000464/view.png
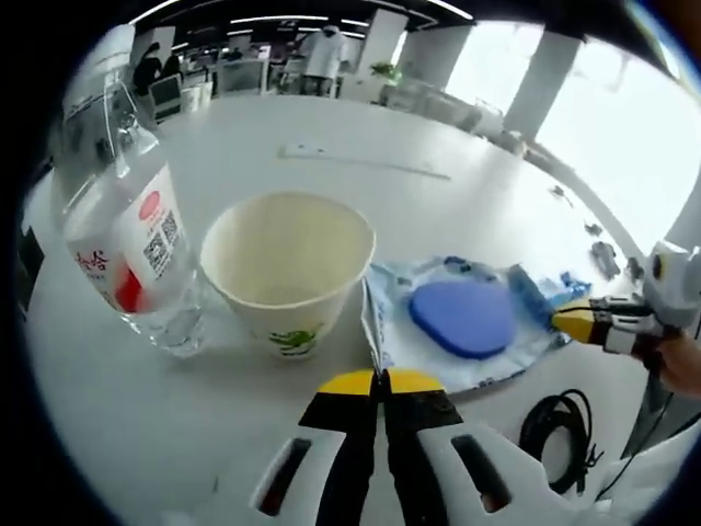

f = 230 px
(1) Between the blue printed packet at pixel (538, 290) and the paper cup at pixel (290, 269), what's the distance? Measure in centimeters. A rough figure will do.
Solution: 24cm.
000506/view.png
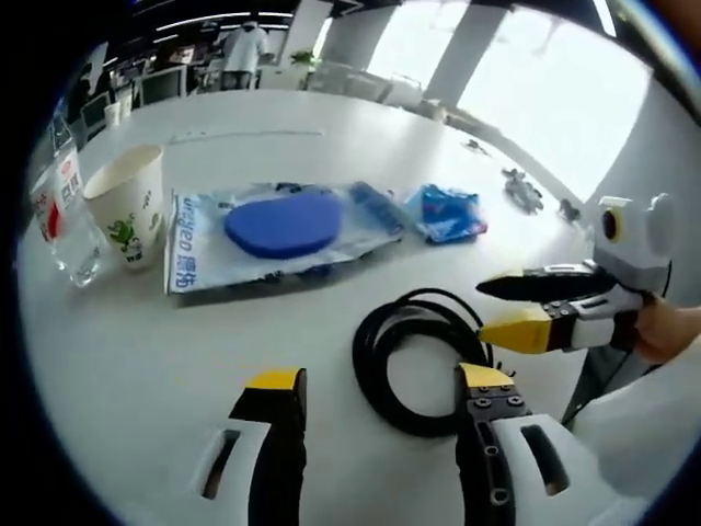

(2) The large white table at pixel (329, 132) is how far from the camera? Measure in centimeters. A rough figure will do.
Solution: 41cm.
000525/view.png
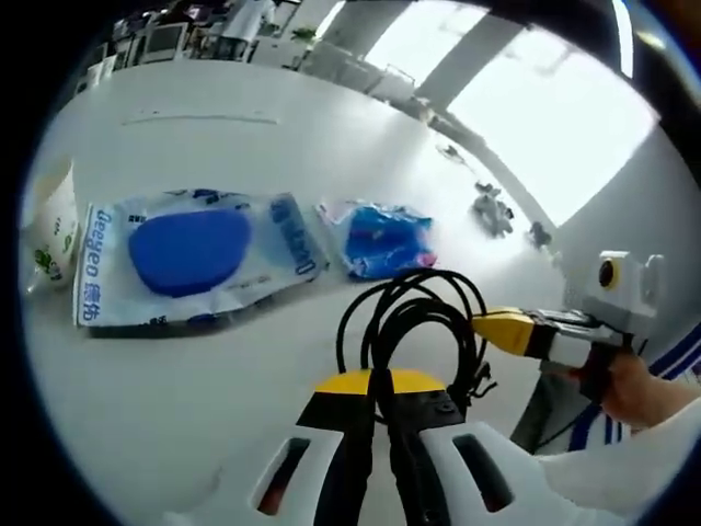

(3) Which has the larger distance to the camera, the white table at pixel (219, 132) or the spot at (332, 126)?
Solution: The spot at (332, 126).
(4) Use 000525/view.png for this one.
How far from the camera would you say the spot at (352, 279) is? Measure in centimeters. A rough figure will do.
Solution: 22cm.
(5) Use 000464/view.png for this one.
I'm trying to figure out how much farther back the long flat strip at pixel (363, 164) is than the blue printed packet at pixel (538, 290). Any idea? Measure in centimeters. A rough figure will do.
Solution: 12cm.
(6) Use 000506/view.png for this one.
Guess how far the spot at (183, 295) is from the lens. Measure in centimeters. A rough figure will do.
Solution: 12cm.
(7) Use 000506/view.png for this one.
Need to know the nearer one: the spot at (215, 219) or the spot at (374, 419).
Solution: The spot at (374, 419).
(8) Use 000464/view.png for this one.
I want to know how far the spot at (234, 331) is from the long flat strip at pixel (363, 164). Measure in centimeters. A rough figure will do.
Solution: 29cm.
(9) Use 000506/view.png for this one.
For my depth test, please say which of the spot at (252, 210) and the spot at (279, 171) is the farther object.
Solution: The spot at (279, 171).
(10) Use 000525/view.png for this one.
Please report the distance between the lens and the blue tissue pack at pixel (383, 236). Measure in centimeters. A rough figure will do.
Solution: 25cm.
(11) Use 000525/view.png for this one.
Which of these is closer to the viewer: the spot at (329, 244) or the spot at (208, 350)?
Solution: The spot at (208, 350).
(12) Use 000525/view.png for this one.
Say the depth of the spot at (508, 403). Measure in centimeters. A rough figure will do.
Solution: 24cm.
